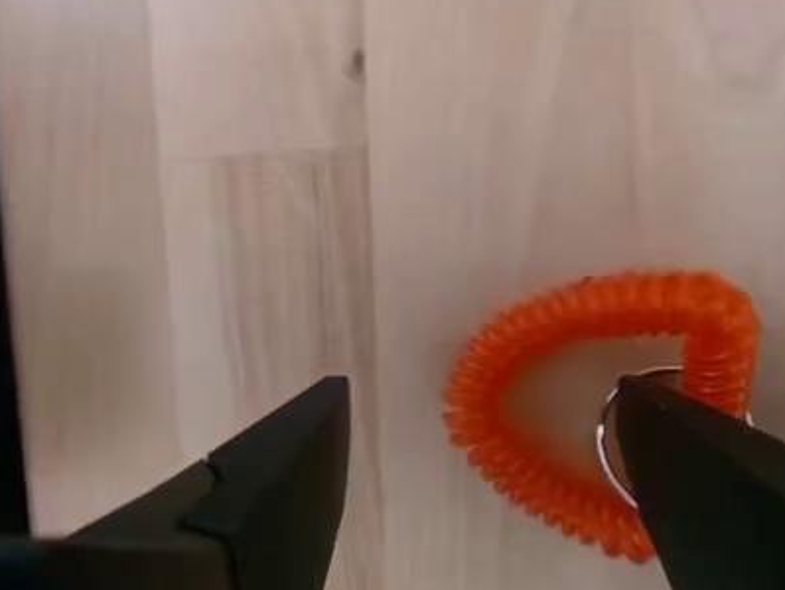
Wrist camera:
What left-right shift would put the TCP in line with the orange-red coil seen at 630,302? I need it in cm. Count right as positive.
2.0
